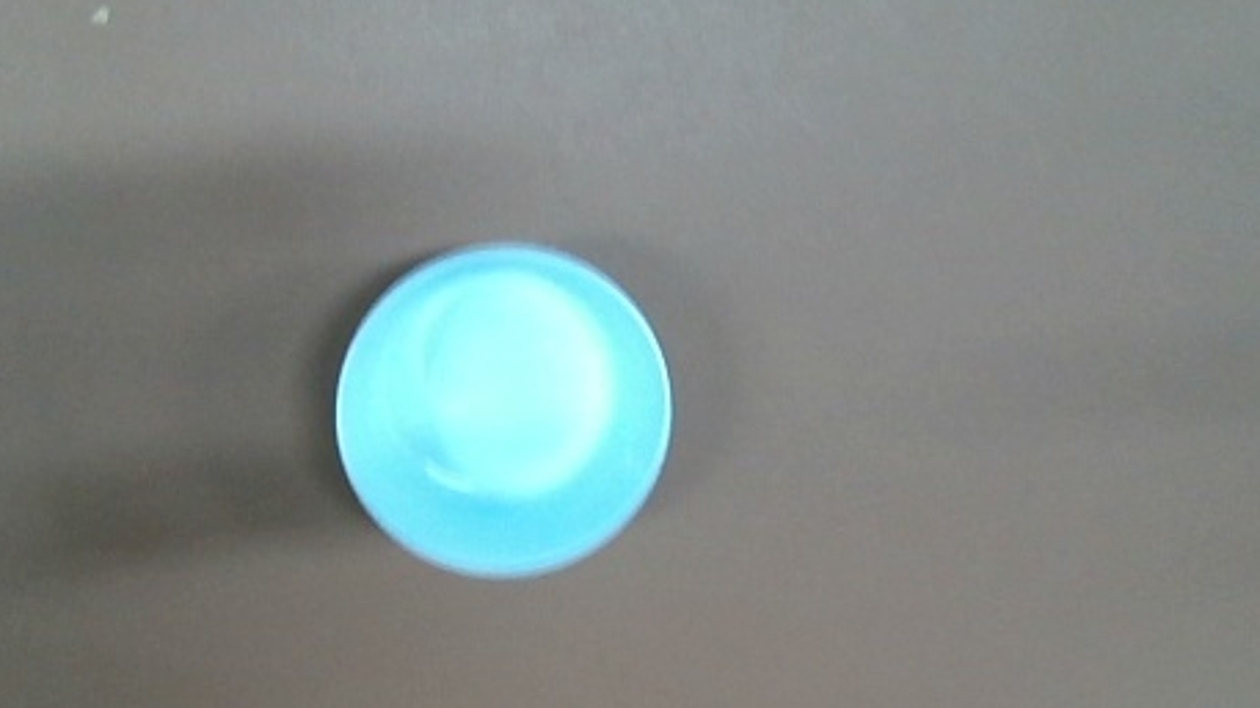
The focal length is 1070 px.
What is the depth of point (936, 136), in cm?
40.6
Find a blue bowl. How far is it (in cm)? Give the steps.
Location: (505, 411)
Edges: (384, 530), (622, 292)
Size in pixels = √((622 − 384)² + (530 − 292)²) = 337 px
True size ≈ 12.7 cm
Distance = focal length × true size ÷ size in pixels = 1070 × 12.7 ÷ 337 = 40.3 cm
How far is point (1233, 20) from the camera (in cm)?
40.0
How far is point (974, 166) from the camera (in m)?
0.41
